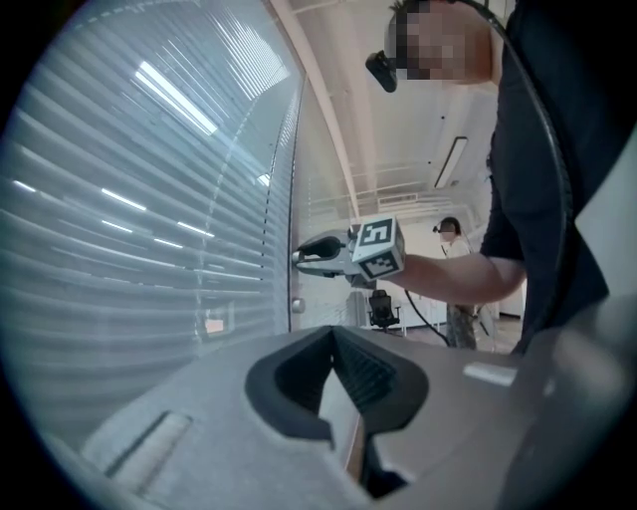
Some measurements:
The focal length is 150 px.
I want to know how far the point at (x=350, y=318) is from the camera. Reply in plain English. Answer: Relative to the camera, the point at (x=350, y=318) sits at a depth of 95.6 centimetres.
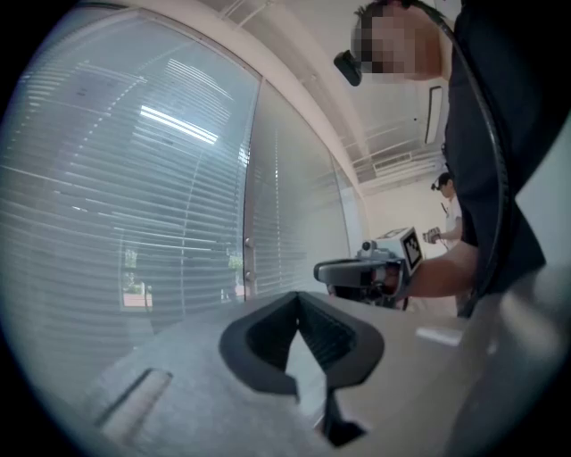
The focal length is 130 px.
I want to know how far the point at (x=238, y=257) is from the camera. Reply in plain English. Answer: Relative to the camera, the point at (x=238, y=257) sits at a depth of 36.4 centimetres.
